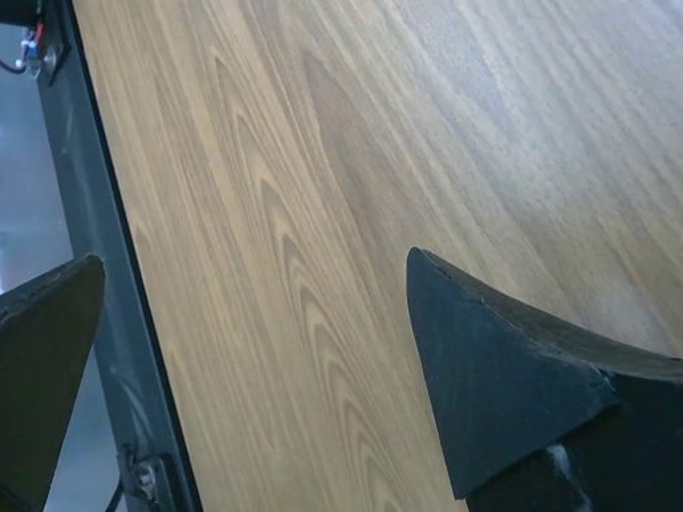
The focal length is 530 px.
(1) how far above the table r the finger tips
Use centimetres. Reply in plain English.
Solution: To bring its tips level with the table, the hand must descend 9.7 cm.
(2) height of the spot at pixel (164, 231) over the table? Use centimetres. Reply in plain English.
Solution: Measured up from the table, the spot at pixel (164, 231) is at 0.0 cm.
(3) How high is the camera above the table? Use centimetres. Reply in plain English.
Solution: The lens's height over the table is 18.4 cm.
